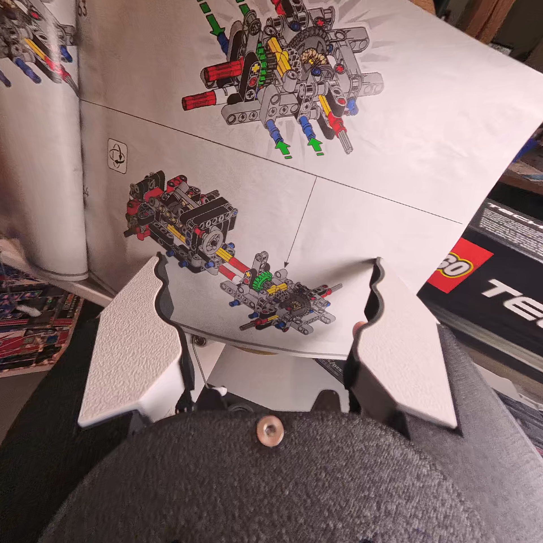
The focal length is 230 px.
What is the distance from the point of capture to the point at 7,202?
172 millimetres

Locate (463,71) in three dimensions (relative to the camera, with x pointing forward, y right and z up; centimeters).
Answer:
(10.1, 8.5, 8.9)

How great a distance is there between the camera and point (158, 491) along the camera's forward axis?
0.04m

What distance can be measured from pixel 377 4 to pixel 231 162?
0.09 meters

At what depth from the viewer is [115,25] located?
0.11m

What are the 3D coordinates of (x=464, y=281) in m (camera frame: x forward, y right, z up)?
(0.157, 0.133, -0.007)

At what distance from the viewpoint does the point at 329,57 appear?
10.1 cm

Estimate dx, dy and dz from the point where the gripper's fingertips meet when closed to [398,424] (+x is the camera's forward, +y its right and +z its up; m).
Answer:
(-0.094, 0.033, -0.054)

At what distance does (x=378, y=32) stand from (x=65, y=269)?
23.7 cm

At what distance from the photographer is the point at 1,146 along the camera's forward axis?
0.14 metres

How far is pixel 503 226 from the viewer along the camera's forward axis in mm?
150

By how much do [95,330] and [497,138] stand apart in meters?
0.19

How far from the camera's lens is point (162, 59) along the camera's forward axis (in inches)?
4.38

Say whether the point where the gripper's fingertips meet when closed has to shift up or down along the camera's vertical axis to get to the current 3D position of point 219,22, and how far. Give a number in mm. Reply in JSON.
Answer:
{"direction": "up", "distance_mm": 96}

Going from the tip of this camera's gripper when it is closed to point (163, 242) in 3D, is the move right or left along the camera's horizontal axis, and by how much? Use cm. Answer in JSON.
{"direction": "left", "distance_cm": 6.7}

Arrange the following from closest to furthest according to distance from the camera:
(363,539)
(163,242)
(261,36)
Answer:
1. (363,539)
2. (261,36)
3. (163,242)

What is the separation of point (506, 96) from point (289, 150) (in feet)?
0.33

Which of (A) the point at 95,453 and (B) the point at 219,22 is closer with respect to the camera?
(A) the point at 95,453

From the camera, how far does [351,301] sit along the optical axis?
0.15 m

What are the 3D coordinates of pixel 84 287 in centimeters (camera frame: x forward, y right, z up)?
(17.7, -14.6, -1.2)

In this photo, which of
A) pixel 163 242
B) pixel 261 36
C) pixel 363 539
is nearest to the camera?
pixel 363 539

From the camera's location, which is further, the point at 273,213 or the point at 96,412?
the point at 273,213

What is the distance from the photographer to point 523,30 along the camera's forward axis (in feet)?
9.85

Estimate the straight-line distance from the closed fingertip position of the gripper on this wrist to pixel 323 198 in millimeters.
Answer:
48

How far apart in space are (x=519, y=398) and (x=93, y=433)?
0.857 feet

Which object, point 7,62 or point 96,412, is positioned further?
point 7,62

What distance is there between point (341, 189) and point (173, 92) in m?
0.10
